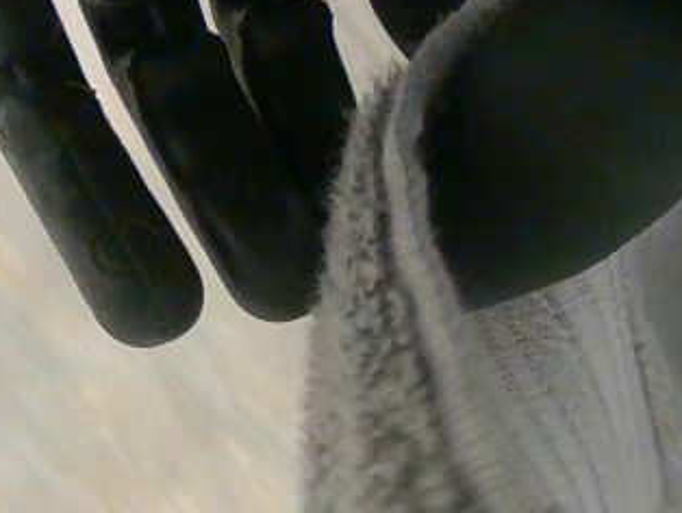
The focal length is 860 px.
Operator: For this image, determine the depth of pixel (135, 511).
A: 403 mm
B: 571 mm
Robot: B
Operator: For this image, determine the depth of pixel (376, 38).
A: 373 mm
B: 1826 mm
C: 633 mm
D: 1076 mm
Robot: C
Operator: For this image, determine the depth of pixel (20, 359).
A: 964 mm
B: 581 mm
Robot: B
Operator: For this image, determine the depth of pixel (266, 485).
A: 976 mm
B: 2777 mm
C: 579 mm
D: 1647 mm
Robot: C
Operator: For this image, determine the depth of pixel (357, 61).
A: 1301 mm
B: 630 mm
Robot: B
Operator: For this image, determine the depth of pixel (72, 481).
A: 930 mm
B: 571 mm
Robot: B
